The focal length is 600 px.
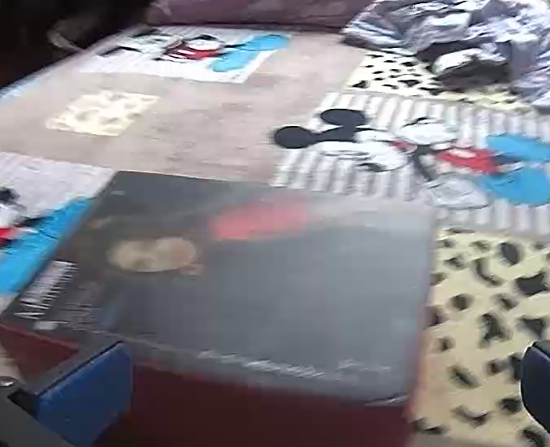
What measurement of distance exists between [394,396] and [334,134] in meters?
0.525

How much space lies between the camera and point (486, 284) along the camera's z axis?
54.2cm

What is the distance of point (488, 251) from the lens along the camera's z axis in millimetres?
580

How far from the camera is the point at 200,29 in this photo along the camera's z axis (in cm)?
120.0

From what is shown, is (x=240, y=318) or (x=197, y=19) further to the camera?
(x=197, y=19)

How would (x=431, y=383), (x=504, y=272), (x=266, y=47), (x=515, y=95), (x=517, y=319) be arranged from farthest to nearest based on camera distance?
(x=266, y=47), (x=515, y=95), (x=504, y=272), (x=517, y=319), (x=431, y=383)

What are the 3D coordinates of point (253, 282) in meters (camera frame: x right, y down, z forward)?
(-0.014, 0.039, 0.403)

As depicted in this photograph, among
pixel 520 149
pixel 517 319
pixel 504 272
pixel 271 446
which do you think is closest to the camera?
pixel 271 446

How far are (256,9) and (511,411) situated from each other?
38.88 inches

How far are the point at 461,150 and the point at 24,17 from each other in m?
1.875

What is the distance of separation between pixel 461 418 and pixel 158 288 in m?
0.241

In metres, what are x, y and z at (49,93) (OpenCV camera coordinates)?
(-0.397, -0.224, 0.991)

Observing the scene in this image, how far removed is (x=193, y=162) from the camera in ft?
2.486

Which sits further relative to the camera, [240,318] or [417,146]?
[417,146]

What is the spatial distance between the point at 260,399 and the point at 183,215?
0.608 ft

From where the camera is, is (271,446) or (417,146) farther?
(417,146)

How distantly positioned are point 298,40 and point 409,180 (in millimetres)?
522

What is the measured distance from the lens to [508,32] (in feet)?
3.173

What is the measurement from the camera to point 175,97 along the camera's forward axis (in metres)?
0.928

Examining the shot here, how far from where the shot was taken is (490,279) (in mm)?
547

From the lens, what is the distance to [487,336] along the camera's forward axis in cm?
48.9

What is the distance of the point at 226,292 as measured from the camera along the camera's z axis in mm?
397

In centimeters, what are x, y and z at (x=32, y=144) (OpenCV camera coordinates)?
(-35.5, -11.3, 82.8)
